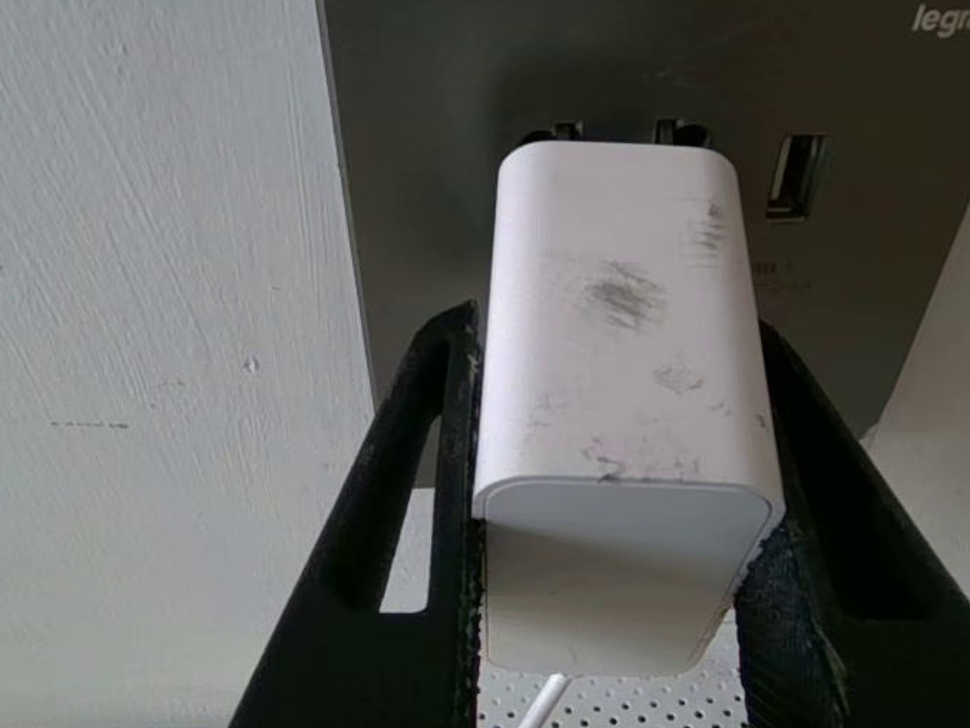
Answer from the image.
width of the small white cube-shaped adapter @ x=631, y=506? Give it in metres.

~0.027 metres

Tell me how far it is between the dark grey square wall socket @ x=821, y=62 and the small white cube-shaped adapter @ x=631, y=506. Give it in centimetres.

~6.3 centimetres

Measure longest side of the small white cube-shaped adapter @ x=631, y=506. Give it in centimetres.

~6.2 centimetres

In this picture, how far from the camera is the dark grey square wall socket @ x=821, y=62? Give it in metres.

~0.113 metres

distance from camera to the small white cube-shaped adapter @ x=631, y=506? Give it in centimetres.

~8.5 centimetres

